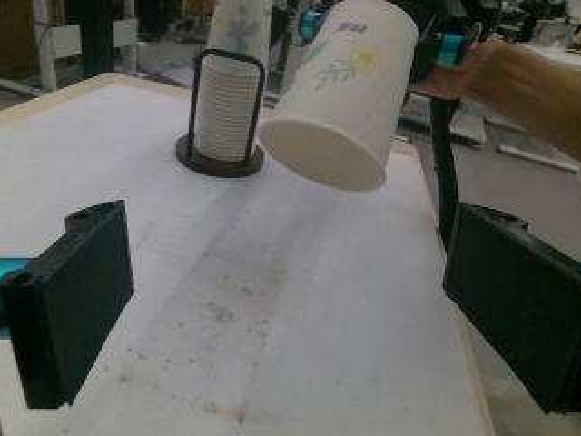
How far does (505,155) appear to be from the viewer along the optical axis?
2.880 metres

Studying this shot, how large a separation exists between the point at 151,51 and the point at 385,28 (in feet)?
10.870

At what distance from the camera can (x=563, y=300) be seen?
0.066 metres

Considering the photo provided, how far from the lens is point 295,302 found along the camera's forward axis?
29.8cm

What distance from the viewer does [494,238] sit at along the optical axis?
0.079 m

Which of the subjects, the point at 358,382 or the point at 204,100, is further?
the point at 204,100

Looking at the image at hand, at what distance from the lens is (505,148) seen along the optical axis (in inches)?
113.17

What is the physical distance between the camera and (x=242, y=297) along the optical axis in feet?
0.953

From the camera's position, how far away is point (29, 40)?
2016mm

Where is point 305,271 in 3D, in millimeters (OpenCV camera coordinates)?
(12, 45, 333)

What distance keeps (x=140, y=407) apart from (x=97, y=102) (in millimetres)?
472

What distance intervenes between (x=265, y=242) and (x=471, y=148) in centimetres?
285.0

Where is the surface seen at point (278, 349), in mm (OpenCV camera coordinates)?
(-8, 86, 259)

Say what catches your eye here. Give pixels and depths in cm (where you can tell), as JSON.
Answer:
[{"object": "black wire holder", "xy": [220, 162]}, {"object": "cup", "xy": [340, 89], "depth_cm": 18.1}]

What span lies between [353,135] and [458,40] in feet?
0.299

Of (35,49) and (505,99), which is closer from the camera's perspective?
(505,99)

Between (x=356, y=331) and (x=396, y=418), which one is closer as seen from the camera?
(x=396, y=418)

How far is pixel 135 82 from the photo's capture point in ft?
2.231
